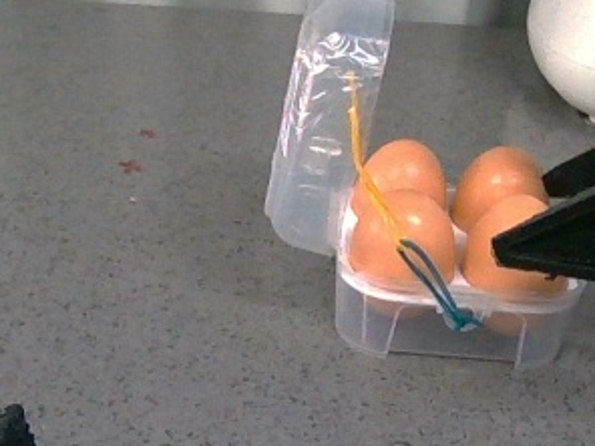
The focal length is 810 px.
> How far does the camera sit from point column 394, row 155? I need it in mm.
352
> Give me the range from the camera to point column 423, row 300. I need it in mm.
305
> i need the depth for point column 473, row 400
I need it in mm.
305
> Point column 549, row 264 is it farther from camera than point column 111, row 316?
No.
> Relative to the camera, is point column 206, row 59 farther off than point column 167, row 418?
Yes.
